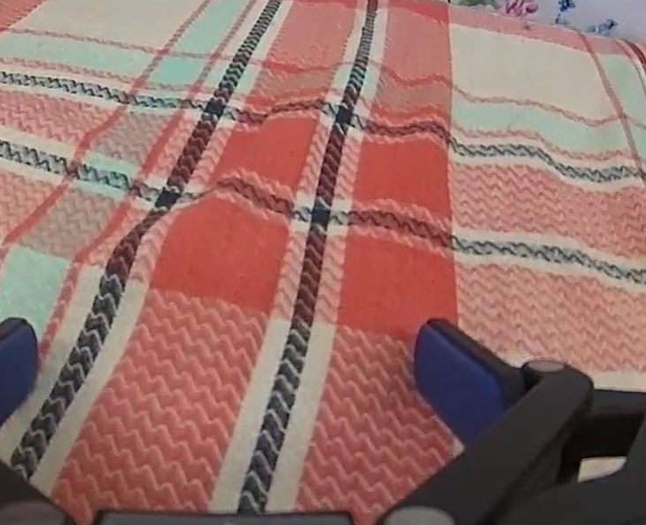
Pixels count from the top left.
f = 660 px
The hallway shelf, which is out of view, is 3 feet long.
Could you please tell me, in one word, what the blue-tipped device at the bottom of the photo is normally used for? Grasping
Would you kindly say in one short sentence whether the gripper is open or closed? The gripper is open.
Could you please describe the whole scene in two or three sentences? A plaid cloth in red, cream, pale green and black fills most of the view, with zigzag textures and a few soft wrinkles. A bit of white fabric with a floral pattern shows at the top right. Dark gripper parts with blue tips are visible along the bottom of the photo.
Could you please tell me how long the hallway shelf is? 3 feet long
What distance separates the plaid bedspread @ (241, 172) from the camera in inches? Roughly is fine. 8
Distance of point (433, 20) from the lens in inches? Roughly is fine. 12
